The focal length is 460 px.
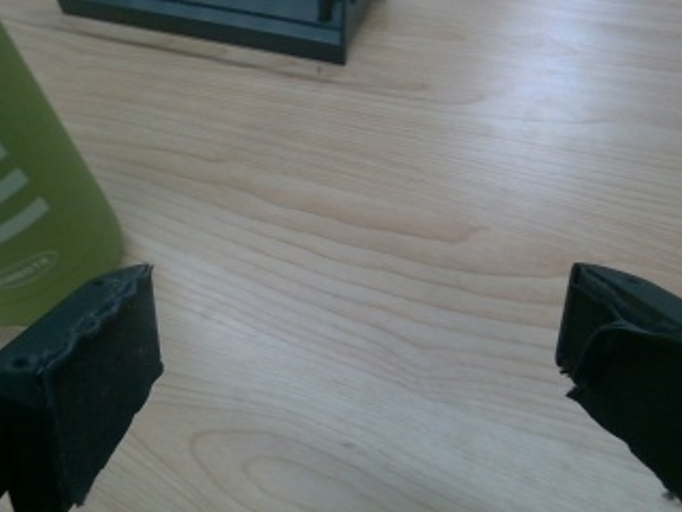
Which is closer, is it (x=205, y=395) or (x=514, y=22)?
(x=205, y=395)

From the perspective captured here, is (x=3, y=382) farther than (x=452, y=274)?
No

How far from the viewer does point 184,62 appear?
29.7 centimetres

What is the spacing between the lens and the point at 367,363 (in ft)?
0.585

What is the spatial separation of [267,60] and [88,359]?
0.883 feet

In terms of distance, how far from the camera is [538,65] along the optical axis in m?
0.286

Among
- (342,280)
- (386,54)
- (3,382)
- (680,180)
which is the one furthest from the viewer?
(386,54)

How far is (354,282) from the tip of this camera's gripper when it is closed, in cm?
8.7

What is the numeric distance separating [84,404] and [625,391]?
0.083 m

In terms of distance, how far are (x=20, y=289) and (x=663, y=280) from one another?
252 millimetres

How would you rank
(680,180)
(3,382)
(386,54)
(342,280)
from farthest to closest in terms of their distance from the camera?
(386,54) → (680,180) → (342,280) → (3,382)

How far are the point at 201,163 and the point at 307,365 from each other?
5.02 inches

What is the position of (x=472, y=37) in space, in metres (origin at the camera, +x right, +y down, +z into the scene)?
(0.085, -0.142, 0.305)

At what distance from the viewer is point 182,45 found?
30.8 centimetres

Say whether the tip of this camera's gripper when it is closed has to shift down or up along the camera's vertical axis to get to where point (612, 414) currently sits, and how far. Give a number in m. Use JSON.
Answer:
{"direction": "down", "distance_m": 0.020}

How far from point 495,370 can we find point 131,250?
0.165 metres

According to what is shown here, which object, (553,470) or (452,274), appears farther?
(452,274)

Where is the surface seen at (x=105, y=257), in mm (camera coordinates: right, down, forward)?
(-98, 0, 187)

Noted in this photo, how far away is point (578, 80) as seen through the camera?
27.5 cm

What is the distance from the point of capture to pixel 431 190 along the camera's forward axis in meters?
0.228

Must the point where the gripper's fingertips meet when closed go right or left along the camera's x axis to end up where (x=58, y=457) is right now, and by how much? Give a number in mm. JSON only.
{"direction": "left", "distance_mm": 41}

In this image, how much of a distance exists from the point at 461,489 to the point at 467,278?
8.3 centimetres

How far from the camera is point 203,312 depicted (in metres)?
0.191

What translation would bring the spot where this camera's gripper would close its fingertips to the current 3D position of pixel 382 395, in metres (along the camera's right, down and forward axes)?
(0.012, 0.045, 0.059)

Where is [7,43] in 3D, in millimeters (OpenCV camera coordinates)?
(-98, -62, 130)

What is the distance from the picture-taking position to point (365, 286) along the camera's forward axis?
198 millimetres

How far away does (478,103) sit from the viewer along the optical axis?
26.5cm
